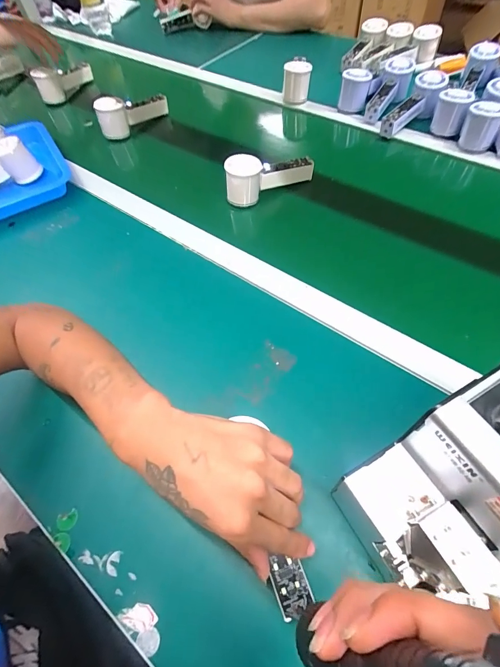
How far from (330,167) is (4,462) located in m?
0.847

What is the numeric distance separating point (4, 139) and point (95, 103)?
20.1 centimetres

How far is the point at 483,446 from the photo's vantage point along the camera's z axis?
194 millimetres

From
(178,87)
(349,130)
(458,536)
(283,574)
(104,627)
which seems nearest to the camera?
(458,536)

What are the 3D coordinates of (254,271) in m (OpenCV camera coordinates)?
(0.007, -0.085, 0.474)

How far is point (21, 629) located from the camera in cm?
31.4

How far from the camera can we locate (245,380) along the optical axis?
15.29 inches

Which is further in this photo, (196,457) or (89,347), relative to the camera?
(89,347)

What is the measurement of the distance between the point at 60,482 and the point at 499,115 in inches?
32.35

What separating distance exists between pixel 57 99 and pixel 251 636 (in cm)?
112.5

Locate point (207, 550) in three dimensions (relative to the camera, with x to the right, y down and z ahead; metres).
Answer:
(-0.038, 0.192, 0.297)

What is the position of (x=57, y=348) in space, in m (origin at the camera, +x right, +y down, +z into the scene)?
(-0.178, 0.014, 0.317)

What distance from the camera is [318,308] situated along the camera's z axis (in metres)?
0.433

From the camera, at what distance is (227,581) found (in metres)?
0.281

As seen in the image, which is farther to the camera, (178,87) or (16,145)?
(178,87)

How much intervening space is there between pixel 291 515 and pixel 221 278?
0.328 m

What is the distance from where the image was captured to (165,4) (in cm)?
107.8

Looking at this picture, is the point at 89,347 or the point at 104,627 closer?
the point at 89,347

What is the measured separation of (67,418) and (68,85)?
93.1 centimetres

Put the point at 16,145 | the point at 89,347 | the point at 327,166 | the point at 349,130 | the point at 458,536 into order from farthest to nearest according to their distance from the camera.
1. the point at 327,166
2. the point at 349,130
3. the point at 16,145
4. the point at 89,347
5. the point at 458,536

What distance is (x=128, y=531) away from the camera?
311 mm

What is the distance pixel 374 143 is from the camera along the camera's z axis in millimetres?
695

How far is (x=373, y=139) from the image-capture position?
69.1cm
